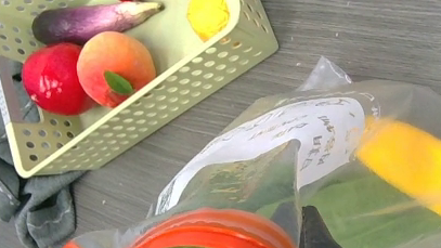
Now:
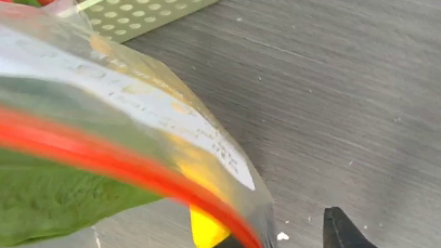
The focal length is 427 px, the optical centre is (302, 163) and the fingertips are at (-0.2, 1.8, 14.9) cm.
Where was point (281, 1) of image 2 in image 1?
[334, 40]
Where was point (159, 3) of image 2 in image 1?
[224, 63]
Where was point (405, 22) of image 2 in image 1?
out of view
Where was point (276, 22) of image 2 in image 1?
[333, 60]
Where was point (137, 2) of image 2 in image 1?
[204, 66]
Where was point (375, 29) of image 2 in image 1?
[430, 51]
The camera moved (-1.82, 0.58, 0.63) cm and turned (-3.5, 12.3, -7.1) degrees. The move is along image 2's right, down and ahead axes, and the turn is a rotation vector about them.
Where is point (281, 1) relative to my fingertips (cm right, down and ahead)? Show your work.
In image 1: (334, 40)
Lens distortion: small
Corrected for the turn = (334, 40) rotated by (3.5, -12.3, 7.1) degrees = (259, 10)
Parallax in x = 259 - 281 = -22 px
Pixels from centre = 259 - 302 = -43 px
Depth = (focal length * move right - pixels from centre * move ahead) / parallax = (427 * (-1.82) - (-43) * 0.63) / (-22) = (-777.14 - (-27.09)) / (-22) = -750.05 / (-22) = 34.1 cm
Right of the camera = (x - centre x) * depth / focal length = (281 - 302) * 34.1 / 427 = -1.7 cm
Down from the camera = (y - centre y) * depth / focal length = (1 - 163) * 34.1 / 427 = -12.9 cm
From the fingertips = (right, down, depth) - fingertips = (-1.7, -12.9, 34.1) - (-0.2, 1.8, 14.9) = (-1.5, -14.7, 19.2) cm
Is that point where the fingertips would close? no
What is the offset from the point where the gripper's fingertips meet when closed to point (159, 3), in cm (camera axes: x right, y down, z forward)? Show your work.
In image 1: (224, 63)
Lens distortion: small
Corrected for the turn = (224, 63) rotated by (3.5, -12.3, 7.1) degrees = (138, 12)
Parallax in x = 138 - 159 = -21 px
Pixels from centre = 138 - 302 = -164 px
Depth = (focal length * move right - pixels from centre * move ahead) / parallax = (427 * (-1.82) - (-164) * 0.63) / (-21) = (-777.14 - (-103.32)) / (-21) = -673.82 / (-21) = 32.1 cm
Right of the camera = (x - centre x) * depth / focal length = (159 - 302) * 32.1 / 427 = -10.8 cm
Down from the camera = (y - centre y) * depth / focal length = (3 - 163) * 32.1 / 427 = -12.0 cm
From the fingertips = (right, down, depth) - fingertips = (-10.8, -12.0, 32.1) - (-0.2, 1.8, 14.9) = (-10.6, -13.8, 17.2) cm
Is that point where the fingertips would close? no
